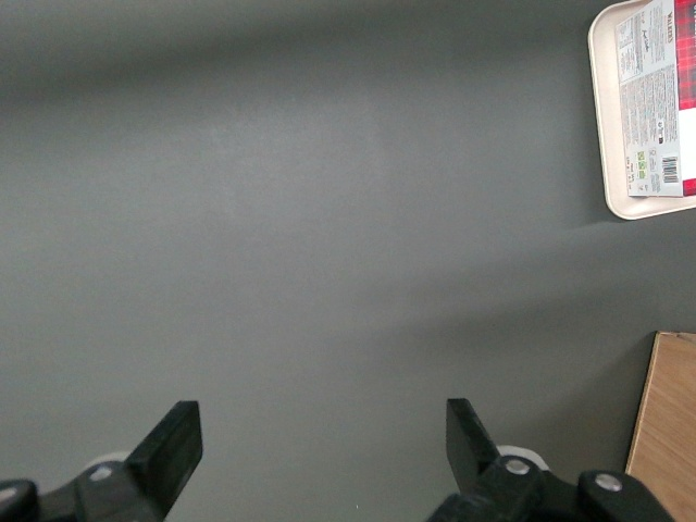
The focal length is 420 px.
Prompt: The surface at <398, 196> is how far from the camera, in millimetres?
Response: Maybe 544 millimetres.

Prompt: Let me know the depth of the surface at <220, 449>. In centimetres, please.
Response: The camera is 61.6 centimetres from the surface at <220, 449>.

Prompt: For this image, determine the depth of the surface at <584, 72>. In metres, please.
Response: I'd say 0.505 metres.

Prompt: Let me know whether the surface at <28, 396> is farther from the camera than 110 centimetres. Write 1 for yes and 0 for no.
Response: 0

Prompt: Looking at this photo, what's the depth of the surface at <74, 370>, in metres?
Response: Depth: 0.596 metres.

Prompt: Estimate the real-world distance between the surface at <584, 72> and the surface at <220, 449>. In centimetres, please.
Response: Looks like 69.9 centimetres.

